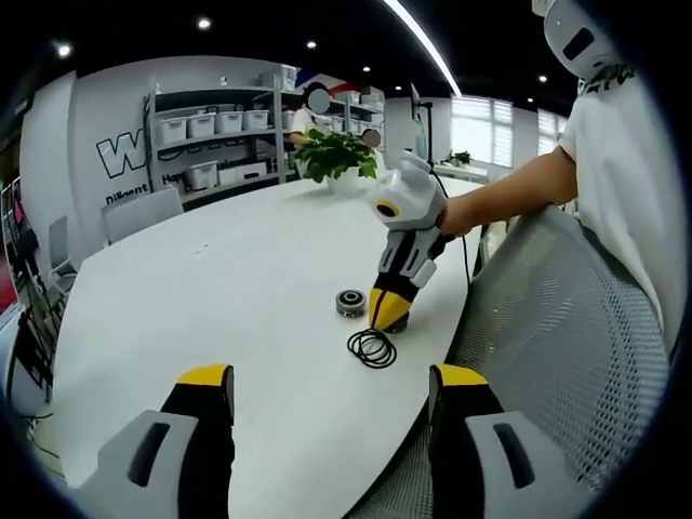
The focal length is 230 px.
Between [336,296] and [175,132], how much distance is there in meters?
2.19

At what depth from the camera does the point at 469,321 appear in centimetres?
28.9

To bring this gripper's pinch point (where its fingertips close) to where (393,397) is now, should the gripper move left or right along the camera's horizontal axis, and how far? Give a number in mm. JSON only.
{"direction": "right", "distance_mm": 48}

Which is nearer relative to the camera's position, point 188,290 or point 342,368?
point 342,368

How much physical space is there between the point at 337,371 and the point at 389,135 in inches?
239.64

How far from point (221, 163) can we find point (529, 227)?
296.3 cm

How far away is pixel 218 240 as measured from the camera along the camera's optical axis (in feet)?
1.88

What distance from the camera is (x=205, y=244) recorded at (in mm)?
554

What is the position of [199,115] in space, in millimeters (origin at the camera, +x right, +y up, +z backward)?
(-1329, 1395, -1503)

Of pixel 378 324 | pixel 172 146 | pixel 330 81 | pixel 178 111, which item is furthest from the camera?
pixel 330 81

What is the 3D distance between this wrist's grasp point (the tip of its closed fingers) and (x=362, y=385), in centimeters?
11.7

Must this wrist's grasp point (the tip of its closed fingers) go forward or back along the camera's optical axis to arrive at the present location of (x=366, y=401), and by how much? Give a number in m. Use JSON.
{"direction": "forward", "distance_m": 0.078}

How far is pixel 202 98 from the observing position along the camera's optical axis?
1610 mm

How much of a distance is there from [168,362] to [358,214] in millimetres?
636

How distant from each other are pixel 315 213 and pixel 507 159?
17.934 feet

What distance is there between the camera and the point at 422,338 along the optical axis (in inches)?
10.31

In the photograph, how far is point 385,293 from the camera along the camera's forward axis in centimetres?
26.0

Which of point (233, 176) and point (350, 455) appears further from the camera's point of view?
point (233, 176)

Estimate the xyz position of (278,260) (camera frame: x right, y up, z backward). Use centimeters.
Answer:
(-12.9, 0.8, -45.8)

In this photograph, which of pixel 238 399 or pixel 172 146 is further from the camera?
pixel 172 146

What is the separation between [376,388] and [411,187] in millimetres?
212

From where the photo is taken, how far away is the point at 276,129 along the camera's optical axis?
2238 mm

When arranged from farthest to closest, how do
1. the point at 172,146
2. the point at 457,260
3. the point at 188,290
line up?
the point at 172,146
the point at 457,260
the point at 188,290

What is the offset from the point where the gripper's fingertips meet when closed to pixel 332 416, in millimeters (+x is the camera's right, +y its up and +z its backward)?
(-12, -84, -64)

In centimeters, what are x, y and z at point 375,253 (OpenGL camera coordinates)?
(7.1, 2.1, -46.7)

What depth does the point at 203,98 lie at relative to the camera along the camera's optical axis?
161.3 cm

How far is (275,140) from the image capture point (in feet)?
8.01
